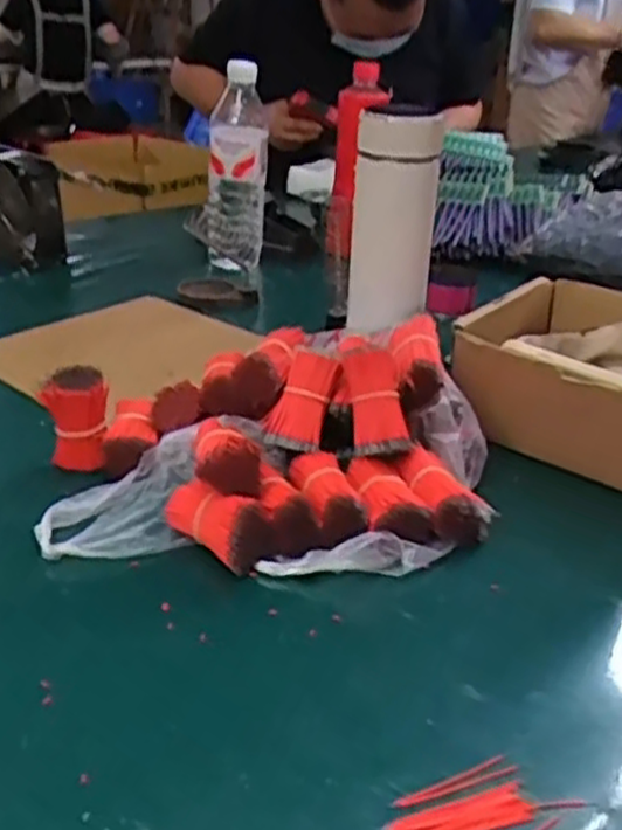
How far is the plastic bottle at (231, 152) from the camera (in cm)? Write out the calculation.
Endpoints: (243, 59), (231, 271)
True size: about 24.2 cm
Size in pixels = sqrt((243 - 231)^2 + (271 - 59)^2) = 212 px
Focal length: about 860 px
Distance from the camera = focal length * true size / size in pixels = 860 * 24.2 / 212 = 98.2 cm
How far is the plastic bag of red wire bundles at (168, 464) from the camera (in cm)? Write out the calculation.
Endpoints: (36, 541), (488, 453)
True size: about 31.2 cm
Size in pixels = sqrt((488 - 36)^2 + (541 - 453)^2) = 460 px
Distance from the camera = focal length * true size / size in pixels = 860 * 31.2 / 460 = 58.3 cm
